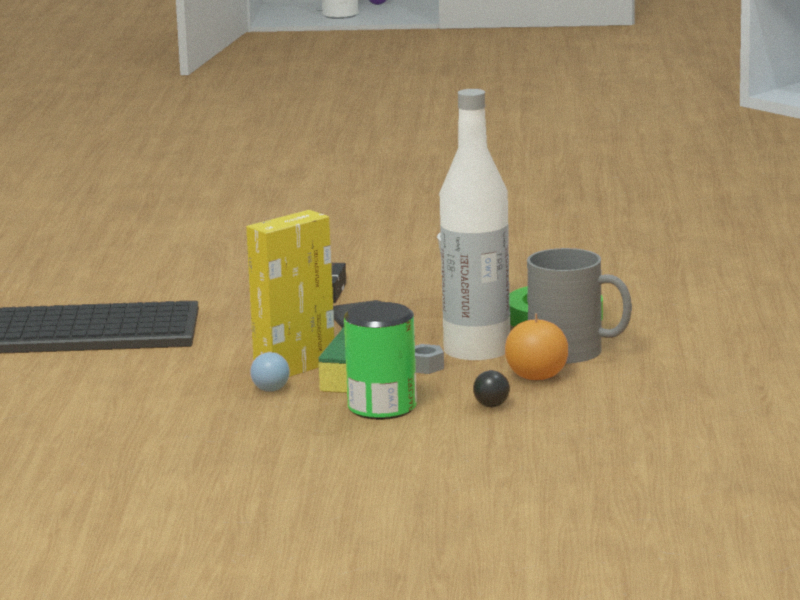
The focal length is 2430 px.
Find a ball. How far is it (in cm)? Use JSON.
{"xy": [491, 388], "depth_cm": 257.7}
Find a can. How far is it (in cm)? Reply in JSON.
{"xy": [380, 360], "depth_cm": 255.0}
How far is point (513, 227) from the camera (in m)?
3.216
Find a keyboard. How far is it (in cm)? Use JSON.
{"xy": [98, 326], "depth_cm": 283.8}
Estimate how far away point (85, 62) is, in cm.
421.3
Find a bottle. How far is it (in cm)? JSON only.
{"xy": [474, 242], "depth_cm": 269.5}
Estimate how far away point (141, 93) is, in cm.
398.6
